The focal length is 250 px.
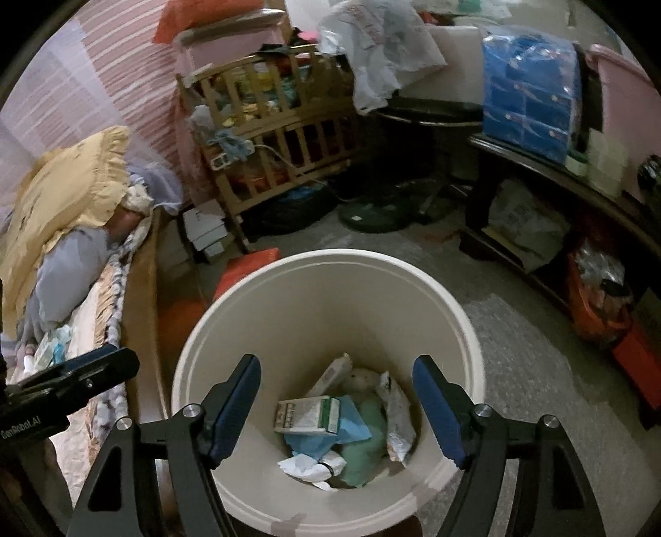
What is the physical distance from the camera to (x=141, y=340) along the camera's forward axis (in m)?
0.245

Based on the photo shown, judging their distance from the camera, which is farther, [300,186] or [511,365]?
[300,186]

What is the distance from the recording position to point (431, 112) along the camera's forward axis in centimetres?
64.0

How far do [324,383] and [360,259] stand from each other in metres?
0.200

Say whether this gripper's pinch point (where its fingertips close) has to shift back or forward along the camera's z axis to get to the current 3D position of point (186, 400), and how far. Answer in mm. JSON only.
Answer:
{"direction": "forward", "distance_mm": 60}

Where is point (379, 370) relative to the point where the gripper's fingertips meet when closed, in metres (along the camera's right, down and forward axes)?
(0.072, 0.082, 0.249)

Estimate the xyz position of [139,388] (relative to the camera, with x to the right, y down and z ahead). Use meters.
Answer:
(-0.203, 0.100, 0.197)

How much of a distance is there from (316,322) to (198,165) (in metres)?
1.365

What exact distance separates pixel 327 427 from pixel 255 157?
3.170ft

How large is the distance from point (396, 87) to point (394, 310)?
0.830 metres

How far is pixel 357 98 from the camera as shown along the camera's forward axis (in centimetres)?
65.4

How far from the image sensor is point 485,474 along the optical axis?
4.4 cm

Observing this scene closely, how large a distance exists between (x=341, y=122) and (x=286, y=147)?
28.1cm

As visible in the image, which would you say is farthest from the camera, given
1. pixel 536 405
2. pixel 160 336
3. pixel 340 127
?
pixel 340 127

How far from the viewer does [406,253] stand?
0.915 m

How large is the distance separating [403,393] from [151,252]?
1.663ft

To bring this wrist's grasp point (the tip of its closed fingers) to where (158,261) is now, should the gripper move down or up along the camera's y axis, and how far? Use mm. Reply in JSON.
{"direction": "up", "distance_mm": 96}

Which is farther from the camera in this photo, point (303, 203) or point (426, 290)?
point (303, 203)

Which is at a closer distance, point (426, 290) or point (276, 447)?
point (426, 290)

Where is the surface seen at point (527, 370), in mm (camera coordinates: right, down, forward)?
(525, 208, 516)

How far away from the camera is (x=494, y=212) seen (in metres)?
0.667

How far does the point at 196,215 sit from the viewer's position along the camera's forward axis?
3.593ft

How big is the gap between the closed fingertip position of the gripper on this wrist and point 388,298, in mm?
153

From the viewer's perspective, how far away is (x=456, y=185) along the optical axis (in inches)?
39.21

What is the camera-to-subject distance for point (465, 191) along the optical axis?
967 millimetres

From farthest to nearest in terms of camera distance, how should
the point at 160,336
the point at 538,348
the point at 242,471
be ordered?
1. the point at 538,348
2. the point at 160,336
3. the point at 242,471

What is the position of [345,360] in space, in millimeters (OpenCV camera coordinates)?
(19, 97, 362)
